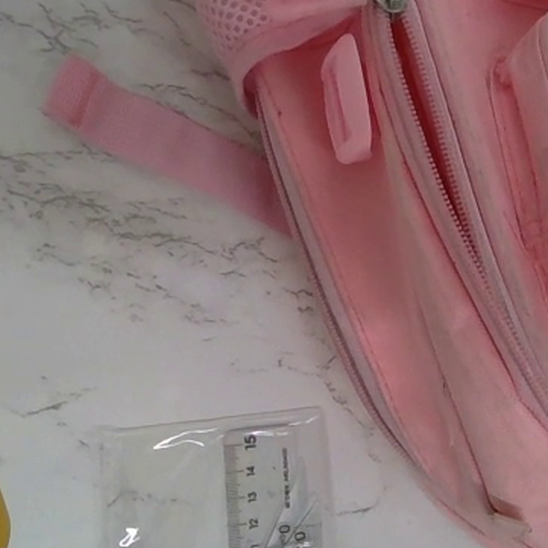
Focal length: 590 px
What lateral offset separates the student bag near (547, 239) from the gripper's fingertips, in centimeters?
right 7.1
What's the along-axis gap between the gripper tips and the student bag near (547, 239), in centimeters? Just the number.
9.8
